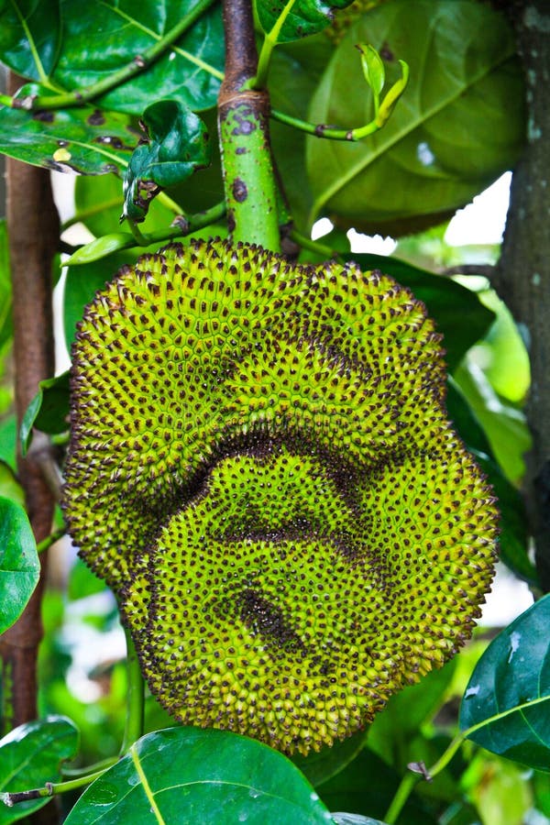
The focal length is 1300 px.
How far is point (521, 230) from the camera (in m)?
0.830
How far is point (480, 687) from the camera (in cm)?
68.0
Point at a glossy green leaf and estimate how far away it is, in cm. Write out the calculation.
Position in the image: (500, 487)
Endpoints: (450, 379), (534, 586)
Span in pixels = sqrt((534 - 450)**2 + (586 - 379)**2) = 223 px
Physical span ~ 14.0 cm
Depth = focal length * physical span / span in pixels = 1300 * 14.0 / 223 = 81.6 cm
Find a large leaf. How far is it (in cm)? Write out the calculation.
Position in the image: (437, 303)
Endpoints: (346, 254), (479, 336)
Span in pixels = sqrt((479 - 346)**2 + (336 - 254)**2) = 156 px
Physical span ~ 9.8 cm
Depth = focal length * physical span / span in pixels = 1300 * 9.8 / 156 = 81.7 cm
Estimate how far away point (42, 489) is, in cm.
80.9
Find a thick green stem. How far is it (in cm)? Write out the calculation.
Position in the image: (133, 698)
Endpoints: (126, 628), (126, 753)
Span in pixels = 753 - 628 = 125 px
Physical span ~ 6.7 cm
Depth = focal length * physical span / span in pixels = 1300 * 6.7 / 125 = 69.7 cm
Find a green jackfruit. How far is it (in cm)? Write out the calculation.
Position in the image: (273, 487)
Endpoints: (192, 245), (354, 729)
Span in pixels = sqrt((354 - 192)**2 + (729 - 245)**2) = 510 px
Physical span ~ 25.0 cm
Depth = focal length * physical span / span in pixels = 1300 * 25.0 / 510 = 63.7 cm
